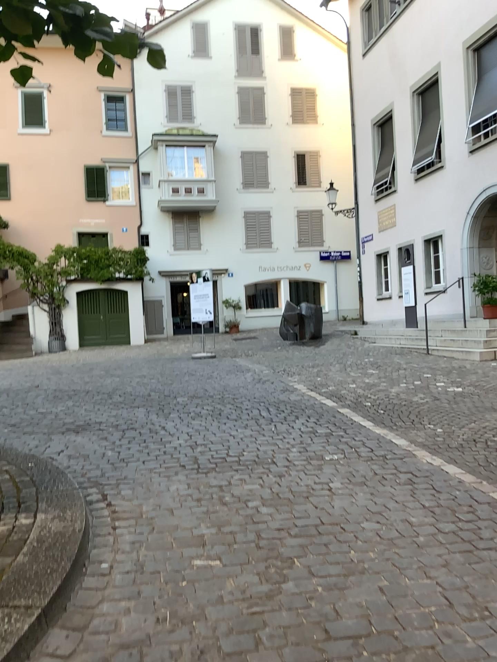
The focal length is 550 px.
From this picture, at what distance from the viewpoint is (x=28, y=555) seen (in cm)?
265

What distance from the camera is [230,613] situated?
236 centimetres

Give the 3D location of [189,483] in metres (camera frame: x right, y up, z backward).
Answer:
(-0.43, -1.17, -4.02)

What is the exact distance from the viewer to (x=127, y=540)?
119 inches

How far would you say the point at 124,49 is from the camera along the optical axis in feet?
10.6

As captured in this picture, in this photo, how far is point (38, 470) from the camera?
13.2 ft

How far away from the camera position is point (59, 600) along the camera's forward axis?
2.38 meters

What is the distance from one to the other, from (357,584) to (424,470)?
6.39ft

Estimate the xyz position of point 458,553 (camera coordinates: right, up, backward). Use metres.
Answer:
(1.13, -1.24, -2.96)

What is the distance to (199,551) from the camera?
2924mm

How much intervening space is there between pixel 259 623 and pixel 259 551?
2.11 feet

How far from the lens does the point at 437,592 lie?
8.40 ft

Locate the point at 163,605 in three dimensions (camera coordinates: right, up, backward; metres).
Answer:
(-0.37, -1.23, -2.40)

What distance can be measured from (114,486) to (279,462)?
1351 millimetres

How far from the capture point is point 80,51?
3039 mm
